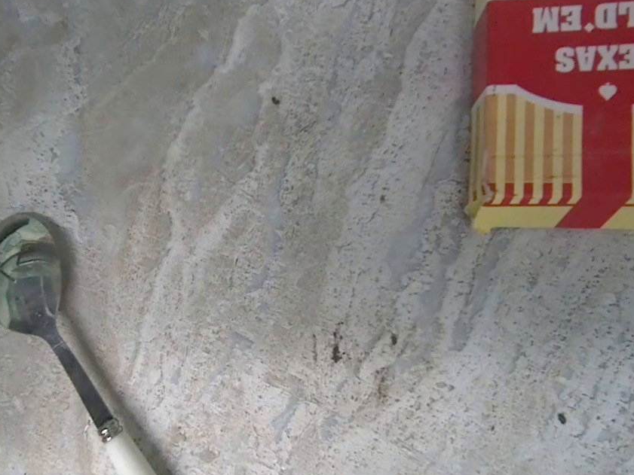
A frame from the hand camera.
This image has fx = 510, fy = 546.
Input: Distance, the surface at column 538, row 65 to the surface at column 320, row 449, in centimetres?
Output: 13.2 cm
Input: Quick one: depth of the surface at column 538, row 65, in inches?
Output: 7.1 in
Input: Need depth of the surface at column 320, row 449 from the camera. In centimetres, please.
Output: 18.1 cm
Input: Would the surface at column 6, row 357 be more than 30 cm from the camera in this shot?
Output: No
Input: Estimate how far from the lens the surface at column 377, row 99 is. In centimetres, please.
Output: 19.9 cm
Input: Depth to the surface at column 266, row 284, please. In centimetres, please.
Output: 18.8 cm
